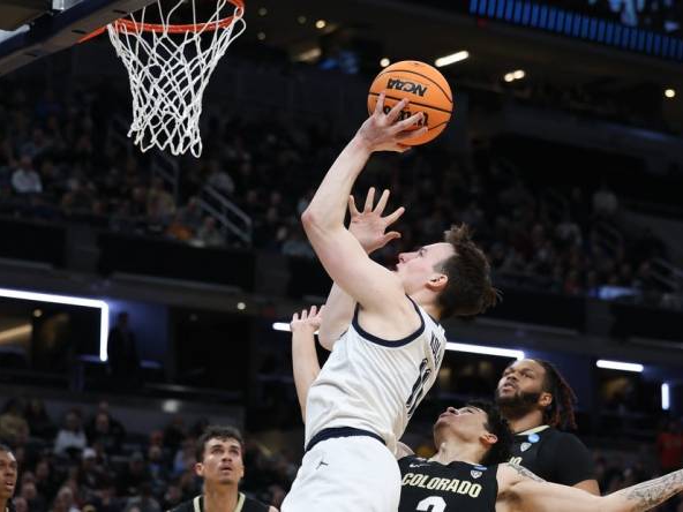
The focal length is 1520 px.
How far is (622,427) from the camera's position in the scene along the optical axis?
2633cm

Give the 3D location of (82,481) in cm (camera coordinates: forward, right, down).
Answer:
(1599, -273, 237)

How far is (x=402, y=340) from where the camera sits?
16.5 ft

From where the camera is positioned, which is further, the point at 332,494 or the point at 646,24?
the point at 646,24

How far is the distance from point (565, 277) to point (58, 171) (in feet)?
30.6

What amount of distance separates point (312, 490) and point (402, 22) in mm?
26741

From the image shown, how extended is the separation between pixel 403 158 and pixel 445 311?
77.2 feet

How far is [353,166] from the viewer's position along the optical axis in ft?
16.7

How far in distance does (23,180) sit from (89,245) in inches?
51.5

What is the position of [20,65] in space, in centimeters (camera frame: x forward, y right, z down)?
(727, -154, -91)

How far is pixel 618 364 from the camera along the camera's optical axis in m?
29.1

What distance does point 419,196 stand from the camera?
87.8ft

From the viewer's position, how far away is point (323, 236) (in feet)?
16.6

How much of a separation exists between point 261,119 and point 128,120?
3.86 metres

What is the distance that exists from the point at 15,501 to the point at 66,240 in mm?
7853

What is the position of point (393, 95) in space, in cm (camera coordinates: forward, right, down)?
(555, 19, -59)

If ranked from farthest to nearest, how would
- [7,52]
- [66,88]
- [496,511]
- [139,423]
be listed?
[66,88] → [139,423] → [7,52] → [496,511]

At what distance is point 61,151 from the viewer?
22161 millimetres

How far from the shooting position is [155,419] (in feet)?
68.5

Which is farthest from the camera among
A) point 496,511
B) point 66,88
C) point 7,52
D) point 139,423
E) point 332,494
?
point 66,88

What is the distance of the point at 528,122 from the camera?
32.9 meters

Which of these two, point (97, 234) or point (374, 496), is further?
point (97, 234)

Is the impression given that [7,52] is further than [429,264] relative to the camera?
Yes
